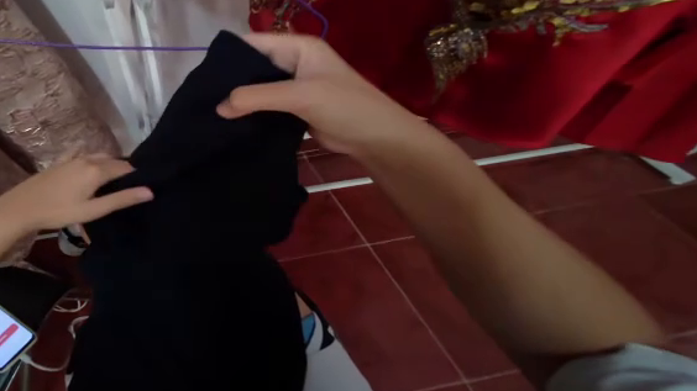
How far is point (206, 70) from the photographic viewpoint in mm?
199

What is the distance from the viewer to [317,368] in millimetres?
453

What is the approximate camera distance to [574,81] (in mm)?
388

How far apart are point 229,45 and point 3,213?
25.2 cm

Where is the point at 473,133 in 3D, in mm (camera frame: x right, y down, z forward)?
(104, -79, 445)

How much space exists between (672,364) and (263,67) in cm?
29.8

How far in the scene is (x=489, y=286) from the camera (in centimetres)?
31.8

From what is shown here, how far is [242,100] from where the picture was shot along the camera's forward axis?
20.6 centimetres

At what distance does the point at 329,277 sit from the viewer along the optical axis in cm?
123.3

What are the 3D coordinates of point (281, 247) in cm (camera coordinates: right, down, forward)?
(-16.9, 18.2, 110.6)

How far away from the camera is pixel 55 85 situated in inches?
17.29

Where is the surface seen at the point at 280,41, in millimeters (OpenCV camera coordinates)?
(-33, -117, 224)

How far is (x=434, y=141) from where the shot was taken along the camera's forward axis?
0.256 metres

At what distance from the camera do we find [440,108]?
17.12 inches
